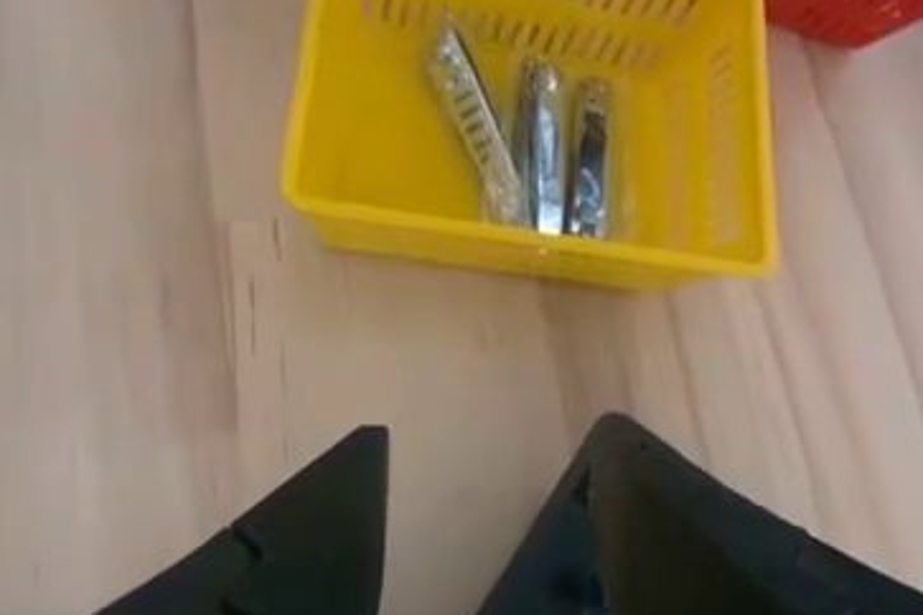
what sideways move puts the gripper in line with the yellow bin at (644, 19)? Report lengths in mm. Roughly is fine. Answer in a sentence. Measured left/right from the fingertips, the yellow bin sits 68 mm to the right.
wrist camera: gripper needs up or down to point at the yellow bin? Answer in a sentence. To be aimed dead at the yellow bin, I should move in my camera view up.
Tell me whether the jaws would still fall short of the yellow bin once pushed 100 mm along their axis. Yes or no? Yes
